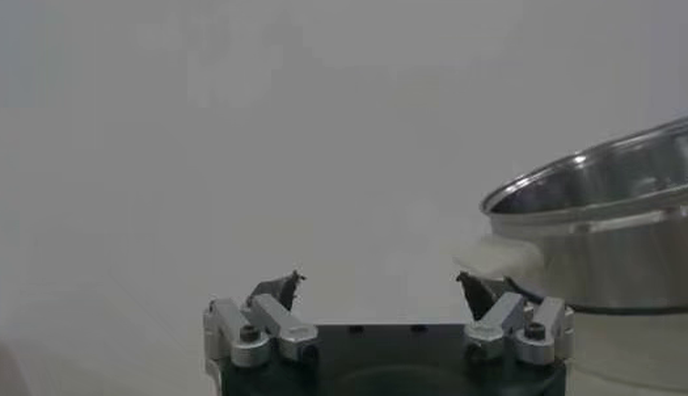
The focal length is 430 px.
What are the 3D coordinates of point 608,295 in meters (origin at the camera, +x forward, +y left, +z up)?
(0.270, -0.169, -0.062)

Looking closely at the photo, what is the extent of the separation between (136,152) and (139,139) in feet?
0.06

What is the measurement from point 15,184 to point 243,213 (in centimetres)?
30.7

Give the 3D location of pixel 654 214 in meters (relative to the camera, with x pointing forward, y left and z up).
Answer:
(0.241, -0.179, -0.009)

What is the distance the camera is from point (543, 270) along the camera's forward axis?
0.31 meters

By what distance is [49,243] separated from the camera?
60.3cm

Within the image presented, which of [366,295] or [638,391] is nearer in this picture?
[638,391]

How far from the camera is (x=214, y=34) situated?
57.8 cm

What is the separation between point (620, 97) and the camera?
0.64m

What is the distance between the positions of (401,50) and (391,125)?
10.5cm

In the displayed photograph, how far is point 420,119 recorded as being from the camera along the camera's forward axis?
0.61 meters

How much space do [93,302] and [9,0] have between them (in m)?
0.41

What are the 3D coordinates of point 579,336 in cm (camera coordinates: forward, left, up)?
(30.4, -16.8, -9.8)

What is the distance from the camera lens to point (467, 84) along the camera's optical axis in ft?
2.00

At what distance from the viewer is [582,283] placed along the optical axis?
0.925ft

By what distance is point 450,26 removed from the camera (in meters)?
0.60

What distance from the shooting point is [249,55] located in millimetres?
585

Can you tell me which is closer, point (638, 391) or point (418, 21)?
point (638, 391)

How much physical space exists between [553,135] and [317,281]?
0.41 m

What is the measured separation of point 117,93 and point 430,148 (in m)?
0.44

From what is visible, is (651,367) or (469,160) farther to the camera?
(469,160)
